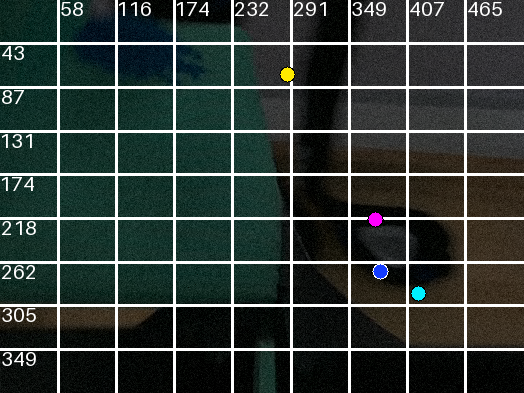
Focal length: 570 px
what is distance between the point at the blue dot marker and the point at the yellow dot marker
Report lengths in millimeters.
Somewhere around 259 mm.

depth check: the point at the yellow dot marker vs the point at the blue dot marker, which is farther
Farther: the point at the yellow dot marker

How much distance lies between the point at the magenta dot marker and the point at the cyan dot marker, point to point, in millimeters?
Looks like 70 mm.

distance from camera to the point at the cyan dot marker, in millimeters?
Roughly 471 mm from the viewpoint.

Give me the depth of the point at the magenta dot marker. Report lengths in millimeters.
It's 477 mm away.

